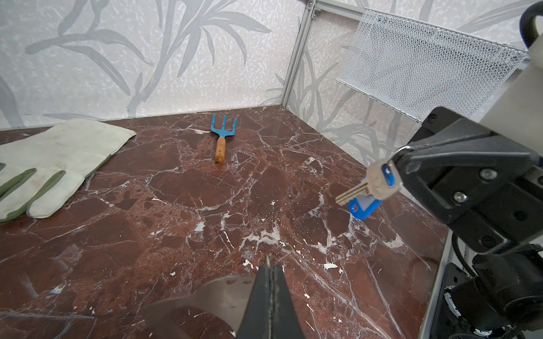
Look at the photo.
### What does the arm have to do, in the gripper's frame, to bring its fingertips to the silver key at (361, 188)?
A) right by 6.2 cm, up by 1.8 cm, forward by 4.8 cm
B) left by 6.2 cm, up by 1.8 cm, forward by 4.8 cm
A)

